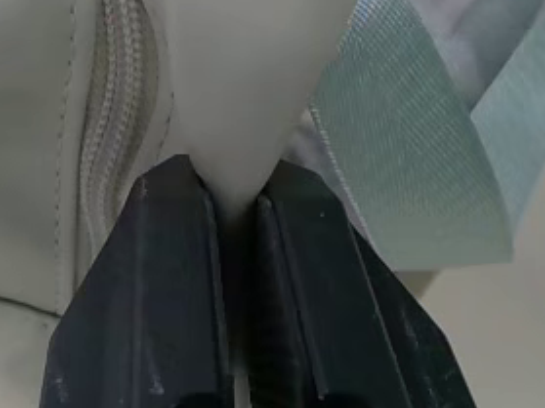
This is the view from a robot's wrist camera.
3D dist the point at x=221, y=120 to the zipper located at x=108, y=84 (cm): 2.2
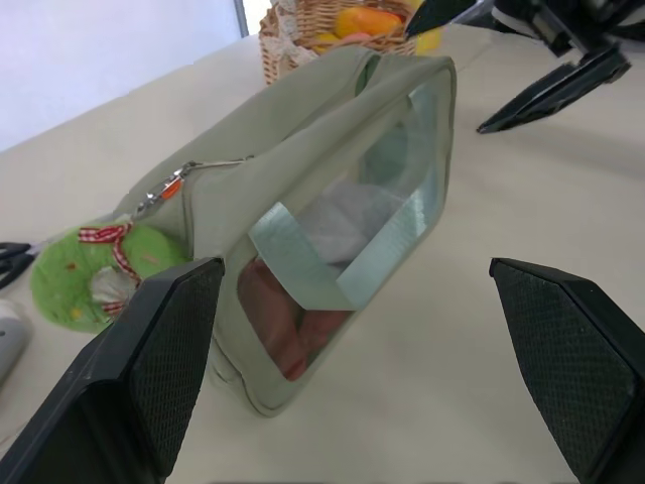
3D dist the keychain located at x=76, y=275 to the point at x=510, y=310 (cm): 17.4
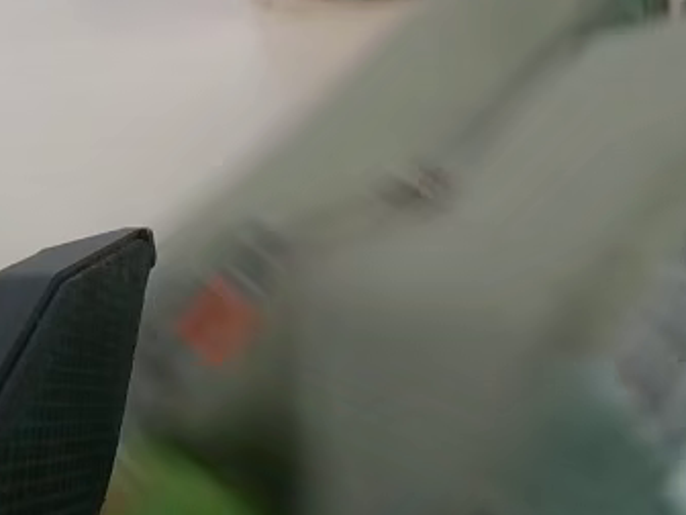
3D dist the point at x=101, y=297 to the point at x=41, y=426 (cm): 1.9
